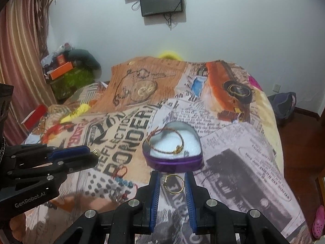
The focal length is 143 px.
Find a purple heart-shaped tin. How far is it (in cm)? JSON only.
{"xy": [174, 163], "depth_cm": 21.1}
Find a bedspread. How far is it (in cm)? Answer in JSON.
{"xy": [232, 149], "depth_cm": 23.9}
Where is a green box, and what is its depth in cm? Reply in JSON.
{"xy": [68, 80], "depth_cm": 115.4}
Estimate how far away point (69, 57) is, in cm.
106.1
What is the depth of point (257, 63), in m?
1.07
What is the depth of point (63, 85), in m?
1.19
